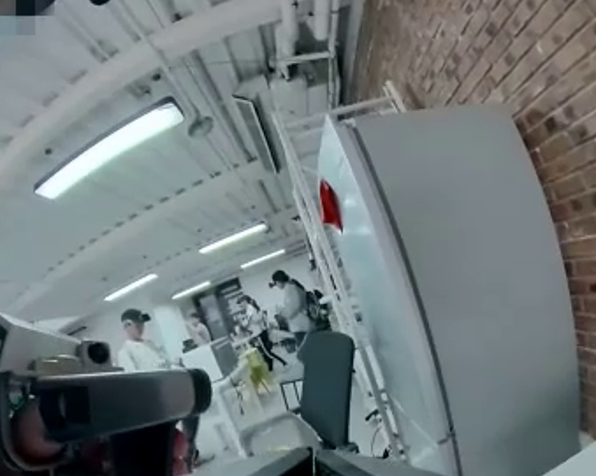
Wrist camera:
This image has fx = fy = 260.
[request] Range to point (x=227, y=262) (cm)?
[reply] The camera is 379.5 centimeters from point (x=227, y=262).
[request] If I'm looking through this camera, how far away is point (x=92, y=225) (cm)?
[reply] Its depth is about 277.3 centimeters.
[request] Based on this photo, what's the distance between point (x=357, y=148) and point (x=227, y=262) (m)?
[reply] Around 3.419 meters, point to point.
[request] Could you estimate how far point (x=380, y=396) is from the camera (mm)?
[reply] Point (x=380, y=396) sits about 998 millimeters away.
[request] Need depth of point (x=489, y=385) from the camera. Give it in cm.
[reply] It's 49.6 centimeters away.
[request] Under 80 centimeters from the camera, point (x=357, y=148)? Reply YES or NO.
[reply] YES
